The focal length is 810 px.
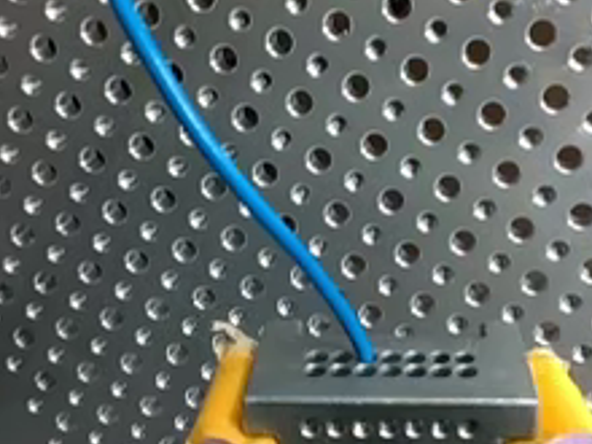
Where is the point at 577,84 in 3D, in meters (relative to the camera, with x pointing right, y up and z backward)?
(0.086, 0.042, -0.244)

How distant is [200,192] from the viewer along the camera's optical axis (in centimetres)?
29.1

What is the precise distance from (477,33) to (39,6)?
145mm

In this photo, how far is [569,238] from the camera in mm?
261

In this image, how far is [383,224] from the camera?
0.909 ft

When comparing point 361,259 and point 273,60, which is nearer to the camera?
point 273,60

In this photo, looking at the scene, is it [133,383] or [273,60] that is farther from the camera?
[133,383]

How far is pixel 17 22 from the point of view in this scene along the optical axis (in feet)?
0.940

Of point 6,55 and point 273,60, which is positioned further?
point 6,55

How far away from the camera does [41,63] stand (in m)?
0.289

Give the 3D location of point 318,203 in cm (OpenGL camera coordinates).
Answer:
(0.8, 0.7, -28.0)

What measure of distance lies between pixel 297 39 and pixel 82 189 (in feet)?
0.328

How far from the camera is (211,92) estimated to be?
0.920 ft

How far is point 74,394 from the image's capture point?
0.340 metres

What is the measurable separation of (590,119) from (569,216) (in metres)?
0.032

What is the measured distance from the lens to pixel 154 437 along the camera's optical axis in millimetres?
336

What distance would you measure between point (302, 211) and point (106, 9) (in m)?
0.091
